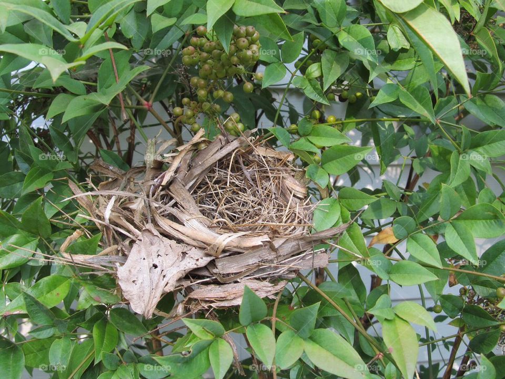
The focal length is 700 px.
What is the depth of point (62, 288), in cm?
48.1
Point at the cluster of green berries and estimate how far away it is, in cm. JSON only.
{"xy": [216, 75], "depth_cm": 52.6}
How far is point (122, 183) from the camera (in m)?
0.521
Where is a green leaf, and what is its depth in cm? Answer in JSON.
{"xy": [438, 39], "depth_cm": 40.3}
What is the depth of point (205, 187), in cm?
56.4
